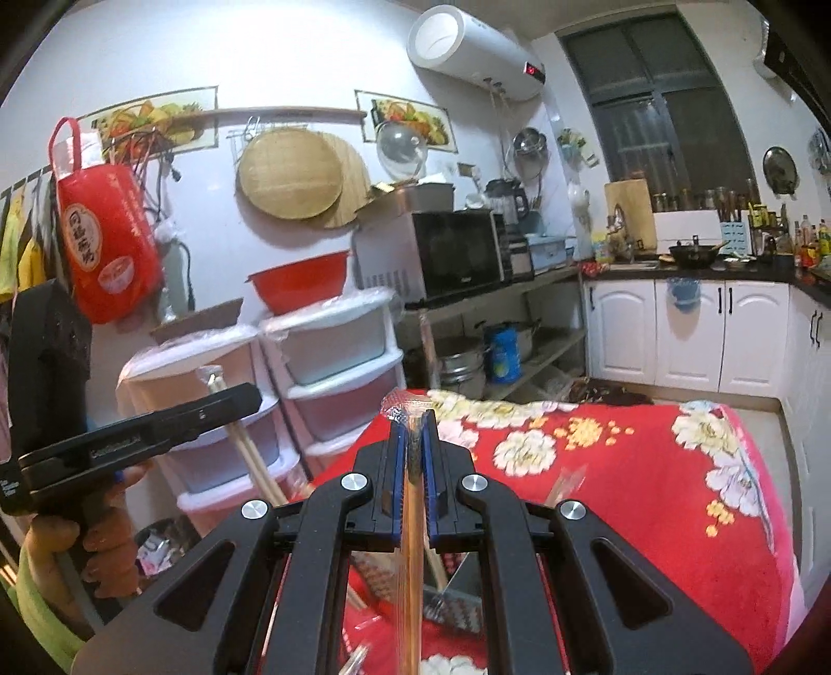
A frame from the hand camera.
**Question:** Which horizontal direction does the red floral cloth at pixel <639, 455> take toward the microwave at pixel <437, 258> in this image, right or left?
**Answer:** Left

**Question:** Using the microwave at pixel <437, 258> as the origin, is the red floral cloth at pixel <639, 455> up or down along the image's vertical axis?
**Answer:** Down

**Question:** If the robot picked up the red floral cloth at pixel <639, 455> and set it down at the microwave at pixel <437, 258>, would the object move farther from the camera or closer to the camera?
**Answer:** Farther

